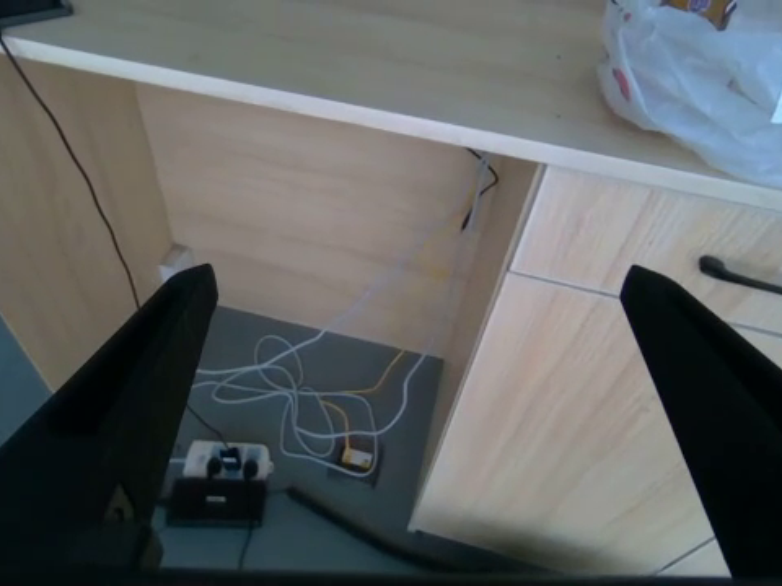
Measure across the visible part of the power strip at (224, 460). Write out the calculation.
Real size ≈ 19.1 cm
Opposite edges: (185, 458), (273, 463)
Size in the image = sqrt((273 - 185)^2 + (463 - 458)^2) = 88 px
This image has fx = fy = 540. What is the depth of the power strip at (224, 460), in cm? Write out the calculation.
Depth = focal length * real size / size in the image = 540 * 19.1 / 88 = 117.2 cm
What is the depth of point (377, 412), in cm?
131.3
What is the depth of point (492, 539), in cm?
105.6
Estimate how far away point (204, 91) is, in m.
0.482
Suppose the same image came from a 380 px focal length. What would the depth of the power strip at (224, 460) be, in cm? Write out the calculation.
Depth = focal length * real size / size in the image = 380 * 19.1 / 88 = 82.5 cm
